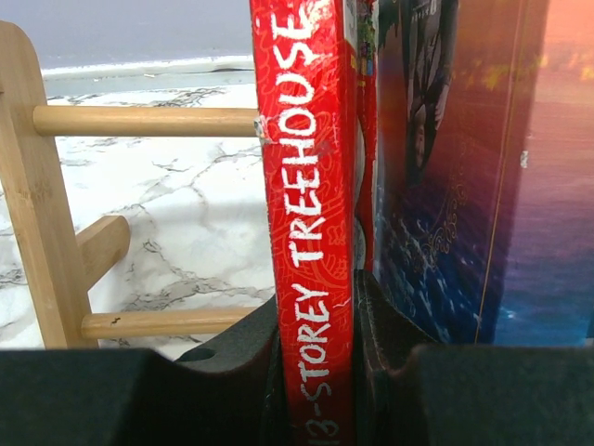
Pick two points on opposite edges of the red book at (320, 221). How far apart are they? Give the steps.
Real size: about 1.5 cm
Endpoints: (270, 223), (353, 220)
Size in pixels = sqrt((353 - 270)^2 + (223 - 220)^2) = 83 px
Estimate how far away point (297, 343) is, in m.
0.084
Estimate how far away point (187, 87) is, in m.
0.376
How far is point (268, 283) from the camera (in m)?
0.299
